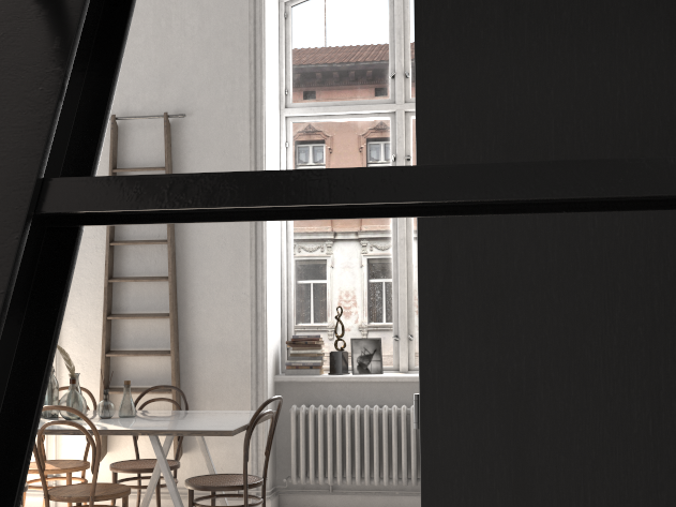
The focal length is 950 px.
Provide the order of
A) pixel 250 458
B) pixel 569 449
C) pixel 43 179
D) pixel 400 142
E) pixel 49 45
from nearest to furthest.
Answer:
1. pixel 43 179
2. pixel 49 45
3. pixel 569 449
4. pixel 250 458
5. pixel 400 142

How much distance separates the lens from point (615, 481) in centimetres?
113

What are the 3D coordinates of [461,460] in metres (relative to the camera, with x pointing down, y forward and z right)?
(0.25, 1.16, 0.15)

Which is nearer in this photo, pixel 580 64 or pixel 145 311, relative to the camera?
pixel 580 64

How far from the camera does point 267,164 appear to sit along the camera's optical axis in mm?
6590

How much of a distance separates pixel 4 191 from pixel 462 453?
0.72 meters

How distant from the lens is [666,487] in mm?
1123

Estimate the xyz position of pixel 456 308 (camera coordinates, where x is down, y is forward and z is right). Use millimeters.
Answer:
(67, 1171, 146)

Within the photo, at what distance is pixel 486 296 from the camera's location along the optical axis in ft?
3.83

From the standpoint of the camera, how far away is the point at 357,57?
23.1 feet

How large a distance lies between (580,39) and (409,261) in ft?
18.7

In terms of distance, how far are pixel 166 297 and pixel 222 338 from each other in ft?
1.61

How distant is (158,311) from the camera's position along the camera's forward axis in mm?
6597

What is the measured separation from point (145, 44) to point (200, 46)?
41cm

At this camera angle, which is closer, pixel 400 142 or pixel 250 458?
pixel 250 458

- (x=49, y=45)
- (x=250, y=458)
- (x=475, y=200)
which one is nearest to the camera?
(x=475, y=200)

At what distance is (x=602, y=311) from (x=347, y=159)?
5.92 metres

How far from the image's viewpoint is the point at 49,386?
5.48 meters

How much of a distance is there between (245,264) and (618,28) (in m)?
5.47

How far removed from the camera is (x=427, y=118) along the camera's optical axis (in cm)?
119

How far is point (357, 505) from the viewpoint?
6.56 m

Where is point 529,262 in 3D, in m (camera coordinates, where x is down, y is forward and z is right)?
(0.01, 1.16, 0.23)

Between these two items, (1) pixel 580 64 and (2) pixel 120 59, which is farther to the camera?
(1) pixel 580 64
